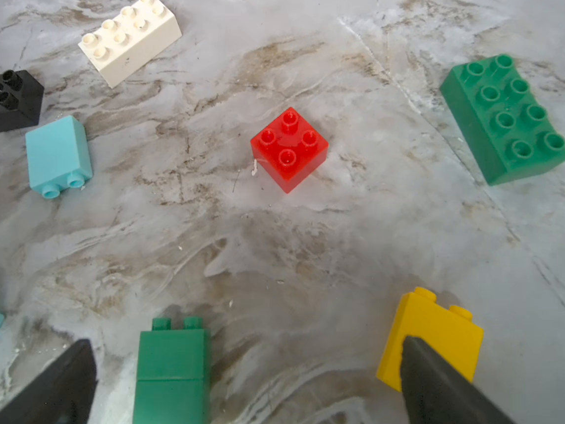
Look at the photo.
the red brick at (288, 150) left/right of gripper: Right
the white brick at (132, 38) or the long dark green brick at (505, 118) closer to end-of-arm tool: The long dark green brick
left-right and up-down from the gripper axis to the small dark green brick at (170, 378): Left by 1.4 inches / down by 2.4 inches
in-hand camera vertical offset from the gripper axis to the red brick at (288, 150): Up by 0.6 inches
